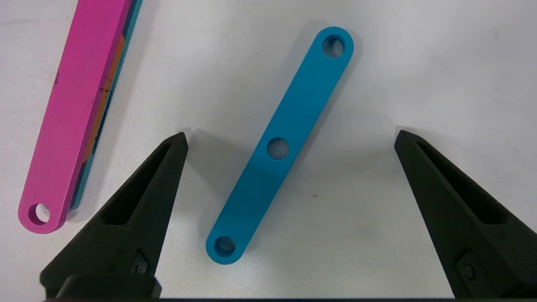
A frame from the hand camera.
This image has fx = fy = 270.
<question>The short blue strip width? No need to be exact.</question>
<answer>Roughly 2 centimetres.</answer>
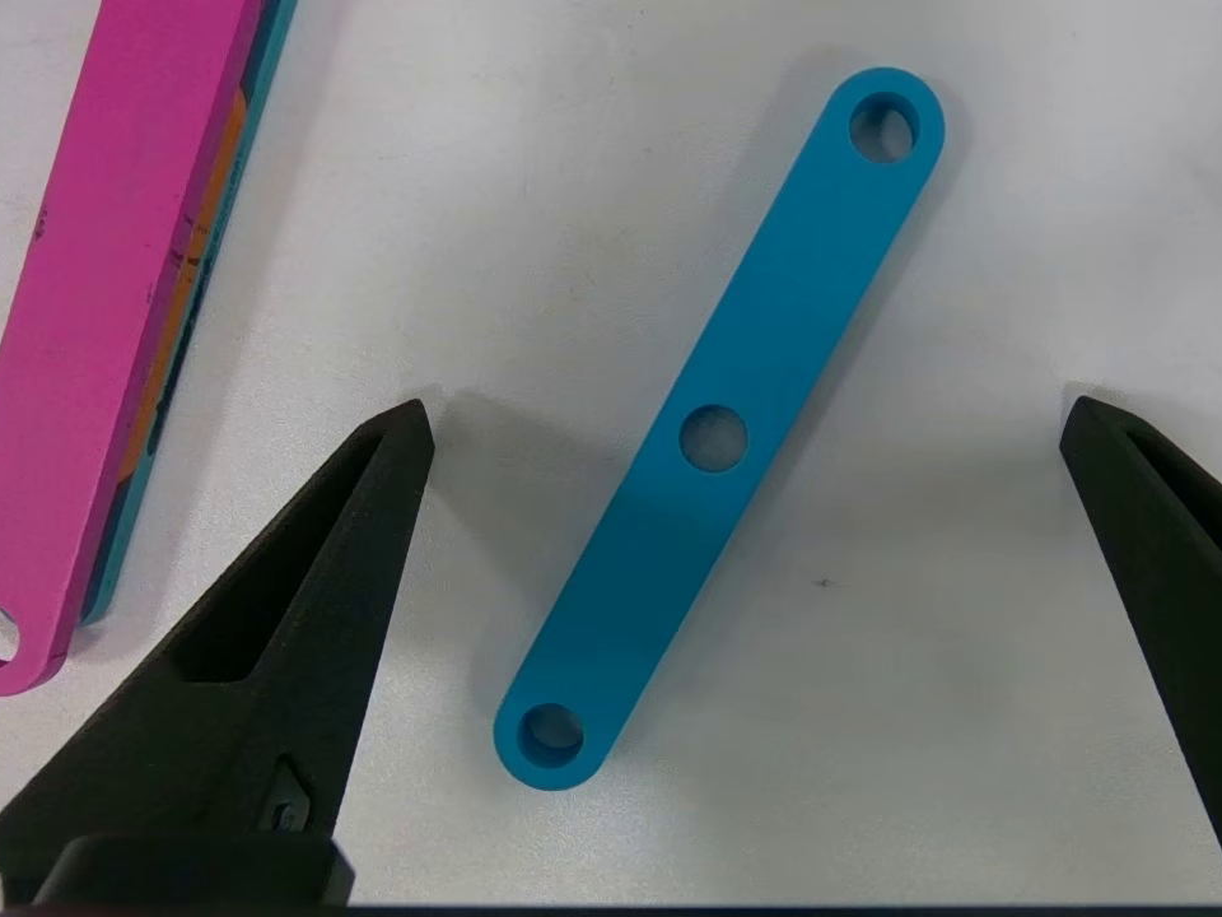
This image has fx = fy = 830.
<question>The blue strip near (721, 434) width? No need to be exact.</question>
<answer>Roughly 2 centimetres.</answer>
